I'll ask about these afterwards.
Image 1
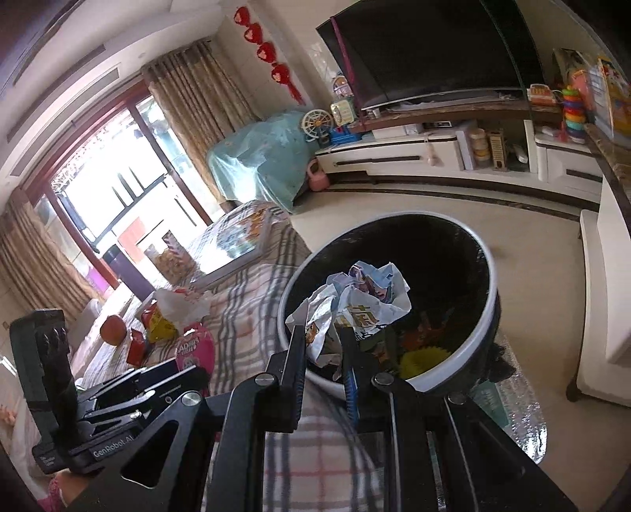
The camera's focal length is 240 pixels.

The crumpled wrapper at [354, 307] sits 0.126 m from the camera.
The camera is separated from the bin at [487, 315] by 0.132 m.
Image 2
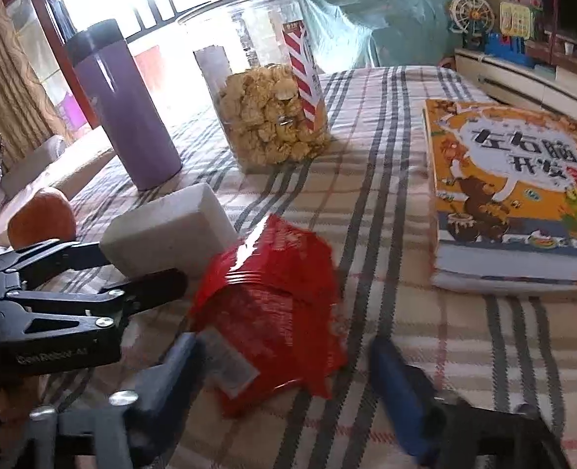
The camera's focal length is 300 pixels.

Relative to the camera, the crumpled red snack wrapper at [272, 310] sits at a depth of 0.103 m.
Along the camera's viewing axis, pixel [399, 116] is 0.273 m out.
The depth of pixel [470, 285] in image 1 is 0.197 m.
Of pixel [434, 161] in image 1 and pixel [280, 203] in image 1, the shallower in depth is pixel [434, 161] in image 1.
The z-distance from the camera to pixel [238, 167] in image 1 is 1.833 m.
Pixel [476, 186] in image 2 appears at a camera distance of 0.138 m.
